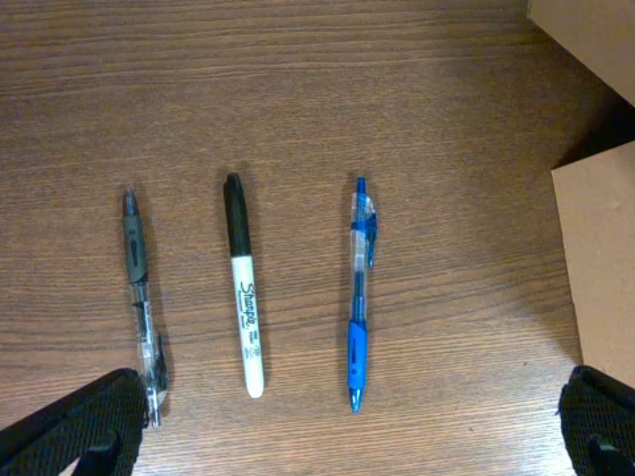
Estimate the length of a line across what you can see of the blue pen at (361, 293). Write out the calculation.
True size ≈ 13.8 cm
Edges: (357, 412), (365, 188)
Size in the image = √((365 - 357)² + (412 - 188)²) = 224 px
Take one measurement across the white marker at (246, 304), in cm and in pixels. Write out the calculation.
True size ≈ 13.7 cm
Edges: (232, 173), (256, 397)
Size in the image = √((256 - 232)² + (397 - 173)²) = 225 px
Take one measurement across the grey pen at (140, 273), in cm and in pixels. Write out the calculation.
True size ≈ 14.7 cm
Edges: (130, 189), (159, 425)
Size in the image = √((159 - 130)² + (425 - 189)²) = 238 px
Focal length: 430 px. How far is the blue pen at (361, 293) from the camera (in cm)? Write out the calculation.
Distance = focal length · true size / size in the image = 430 · 13.8 / 224 = 26.5 cm
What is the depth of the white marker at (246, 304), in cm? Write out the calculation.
Distance = focal length · true size / size in the image = 430 · 13.7 / 225 = 26.2 cm
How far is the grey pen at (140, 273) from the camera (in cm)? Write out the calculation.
Distance = focal length · true size / size in the image = 430 · 14.7 / 238 = 26.6 cm
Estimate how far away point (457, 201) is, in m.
0.275
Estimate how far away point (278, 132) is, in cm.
27.1
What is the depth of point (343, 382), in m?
0.269
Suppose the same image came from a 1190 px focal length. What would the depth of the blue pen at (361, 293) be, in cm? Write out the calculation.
Distance = focal length · true size / size in the image = 1190 · 13.8 / 224 = 73.3 cm
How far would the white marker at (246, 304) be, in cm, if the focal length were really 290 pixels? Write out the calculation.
Distance = focal length · true size / size in the image = 290 · 13.7 / 225 = 17.7 cm
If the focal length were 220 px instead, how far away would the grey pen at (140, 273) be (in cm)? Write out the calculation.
Distance = focal length · true size / size in the image = 220 · 14.7 / 238 = 13.6 cm
